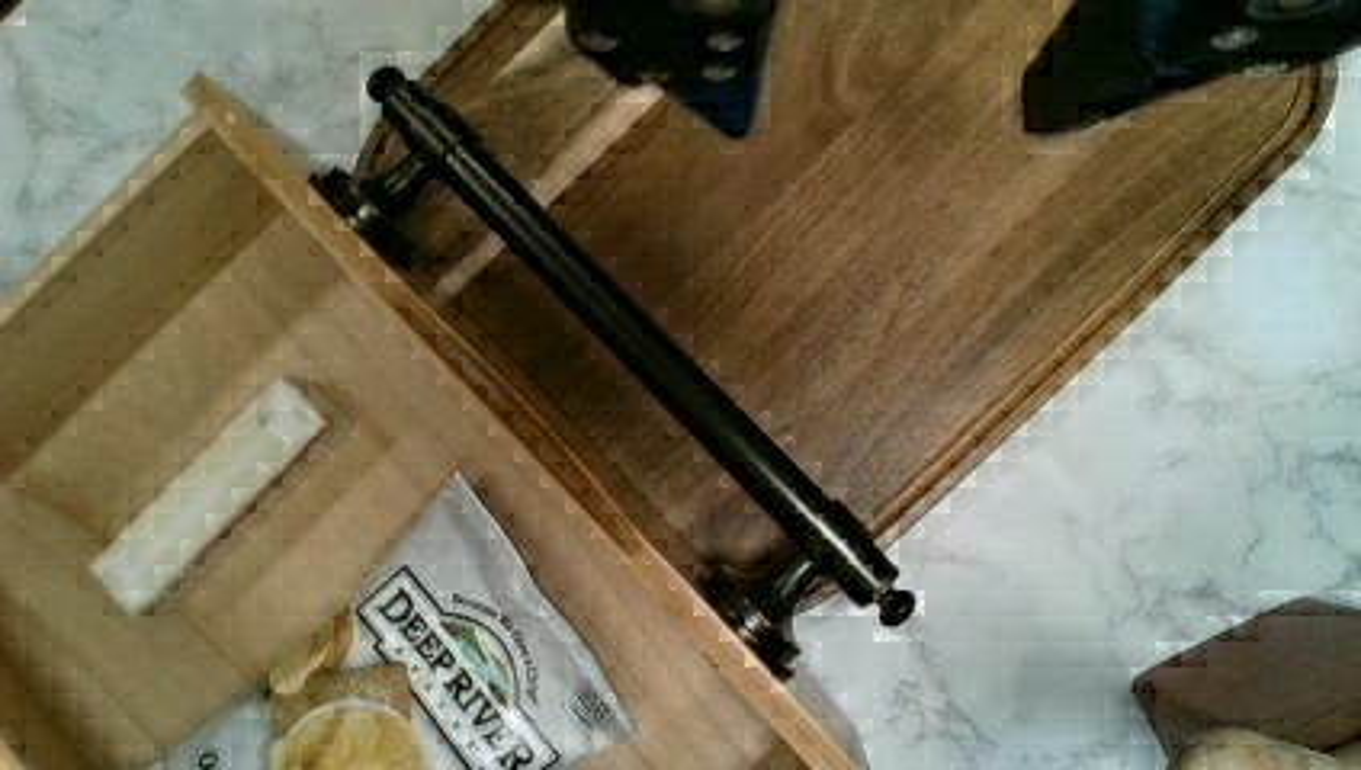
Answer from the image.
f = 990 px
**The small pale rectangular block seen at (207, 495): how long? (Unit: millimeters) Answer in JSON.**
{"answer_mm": 118}

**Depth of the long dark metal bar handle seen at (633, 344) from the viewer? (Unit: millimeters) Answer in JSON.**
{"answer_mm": 384}

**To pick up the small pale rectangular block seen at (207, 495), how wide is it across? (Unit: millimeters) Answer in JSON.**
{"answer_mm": 29}

